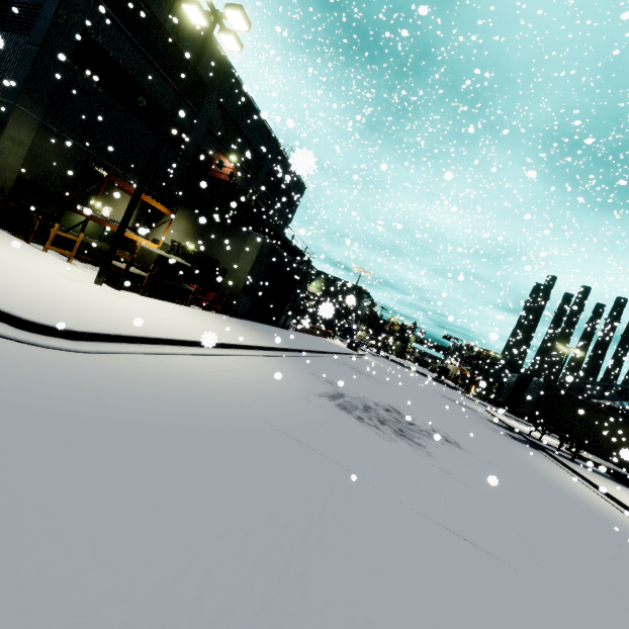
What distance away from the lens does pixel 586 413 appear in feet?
68.3

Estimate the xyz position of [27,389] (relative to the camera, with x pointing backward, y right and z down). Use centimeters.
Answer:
(-390, -345, 91)

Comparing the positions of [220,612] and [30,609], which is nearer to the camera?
[30,609]

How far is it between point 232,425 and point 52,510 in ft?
9.59

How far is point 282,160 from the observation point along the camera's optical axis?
102 feet

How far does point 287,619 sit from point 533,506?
28.5 feet

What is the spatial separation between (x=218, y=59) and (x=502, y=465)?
1056 inches

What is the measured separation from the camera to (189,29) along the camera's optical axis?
1830 cm

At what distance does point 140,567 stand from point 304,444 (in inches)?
145

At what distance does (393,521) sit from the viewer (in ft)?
15.0

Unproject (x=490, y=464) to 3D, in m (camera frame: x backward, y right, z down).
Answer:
(-10.96, 5.99, 5.10)

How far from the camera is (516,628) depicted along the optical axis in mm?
3464

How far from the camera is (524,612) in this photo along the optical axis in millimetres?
3803

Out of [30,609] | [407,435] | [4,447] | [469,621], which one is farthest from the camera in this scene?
[407,435]

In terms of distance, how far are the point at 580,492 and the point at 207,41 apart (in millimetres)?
21807

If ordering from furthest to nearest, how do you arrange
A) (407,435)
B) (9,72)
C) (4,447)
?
1. (9,72)
2. (407,435)
3. (4,447)

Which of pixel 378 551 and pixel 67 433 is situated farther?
pixel 378 551

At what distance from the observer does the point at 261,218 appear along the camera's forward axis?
26306 mm

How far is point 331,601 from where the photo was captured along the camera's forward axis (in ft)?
9.15

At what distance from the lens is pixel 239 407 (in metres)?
6.26

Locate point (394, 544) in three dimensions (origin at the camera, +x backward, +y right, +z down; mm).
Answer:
(-4018, 1001, 2867)

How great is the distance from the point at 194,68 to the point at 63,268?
26.2 feet

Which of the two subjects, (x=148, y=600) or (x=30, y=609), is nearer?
(x=30, y=609)
